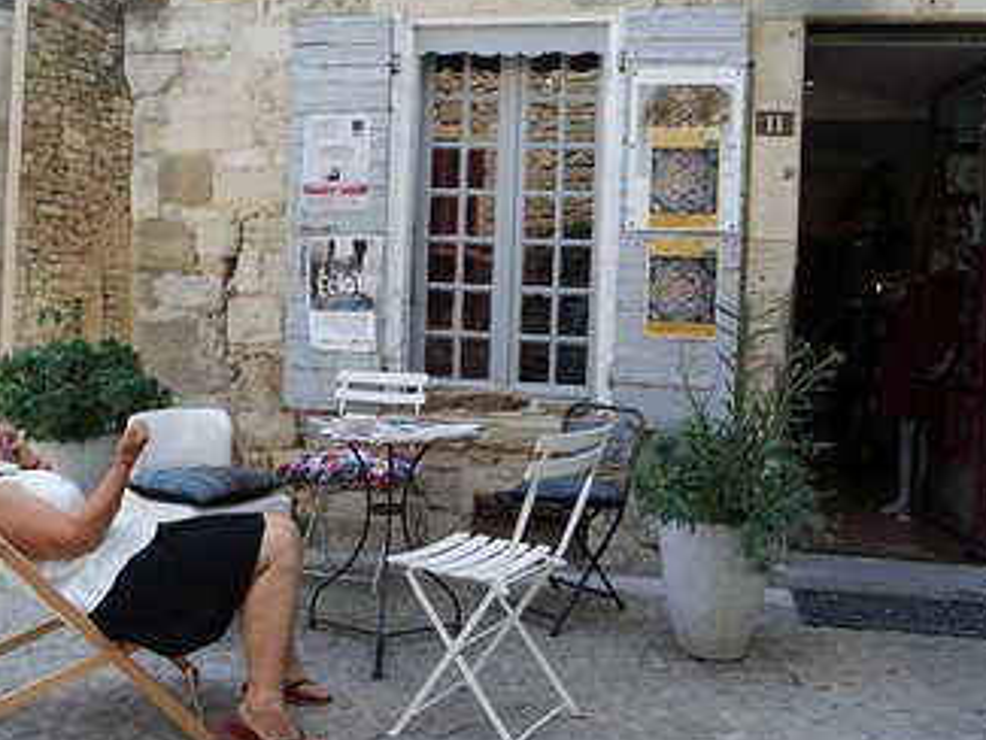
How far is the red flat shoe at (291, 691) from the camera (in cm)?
265.5
